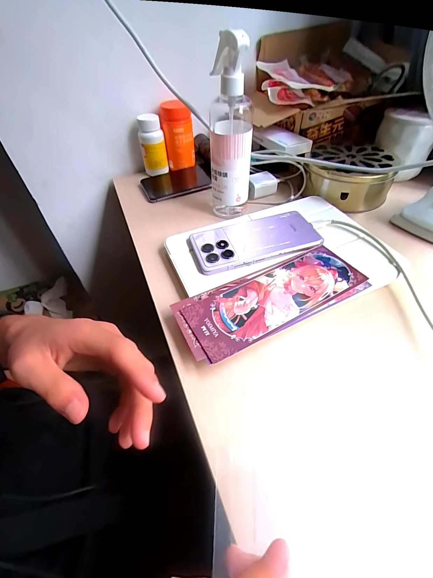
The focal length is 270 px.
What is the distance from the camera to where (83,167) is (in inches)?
19.13

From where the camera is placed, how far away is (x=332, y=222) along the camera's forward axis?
0.354 m

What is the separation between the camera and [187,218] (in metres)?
0.415

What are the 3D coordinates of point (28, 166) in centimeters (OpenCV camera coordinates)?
(-32.2, -20.9, 45.7)

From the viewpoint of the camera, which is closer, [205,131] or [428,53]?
[428,53]

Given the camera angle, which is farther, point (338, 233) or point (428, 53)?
point (338, 233)

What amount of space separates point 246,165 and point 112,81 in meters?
0.239

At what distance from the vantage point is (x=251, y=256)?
1.043ft

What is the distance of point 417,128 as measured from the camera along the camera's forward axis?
39.1cm

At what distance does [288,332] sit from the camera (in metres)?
0.269

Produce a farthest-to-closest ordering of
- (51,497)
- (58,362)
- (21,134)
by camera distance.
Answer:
(21,134)
(51,497)
(58,362)

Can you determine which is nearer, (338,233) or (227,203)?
(338,233)

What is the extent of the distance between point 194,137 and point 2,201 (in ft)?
2.289

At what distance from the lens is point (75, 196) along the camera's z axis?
1.702ft

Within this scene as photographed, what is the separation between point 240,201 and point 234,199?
1.1cm

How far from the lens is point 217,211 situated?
16.45 inches

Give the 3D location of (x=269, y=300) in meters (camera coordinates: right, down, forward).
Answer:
(0.055, 0.011, 0.276)

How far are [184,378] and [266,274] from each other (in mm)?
142

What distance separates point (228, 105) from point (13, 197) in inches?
31.80

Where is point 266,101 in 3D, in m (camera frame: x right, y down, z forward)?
(0.083, -0.310, 0.441)

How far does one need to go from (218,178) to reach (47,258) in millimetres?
858

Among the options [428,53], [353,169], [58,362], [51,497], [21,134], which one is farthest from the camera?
[21,134]

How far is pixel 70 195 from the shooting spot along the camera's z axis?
513 millimetres
